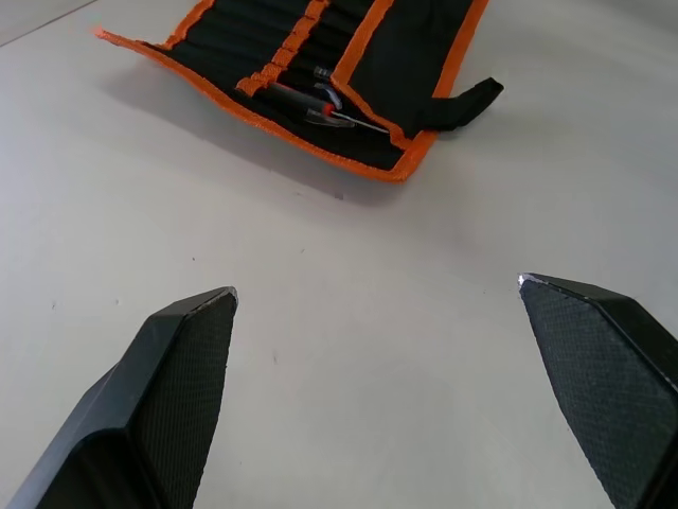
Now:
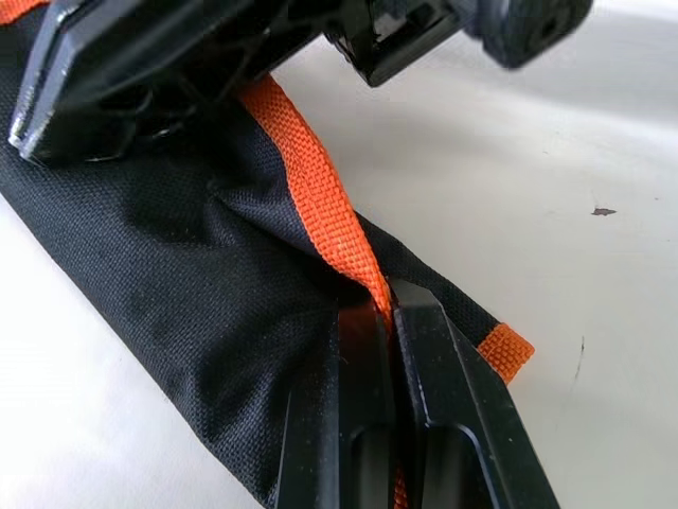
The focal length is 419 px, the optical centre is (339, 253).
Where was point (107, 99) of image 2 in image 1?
moved
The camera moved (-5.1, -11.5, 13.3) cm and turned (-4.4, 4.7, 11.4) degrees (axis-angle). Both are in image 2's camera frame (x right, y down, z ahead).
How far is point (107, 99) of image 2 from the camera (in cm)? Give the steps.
Same point in image 1: it moved, so can't triangulate
Depth by eye: about 7.9 cm
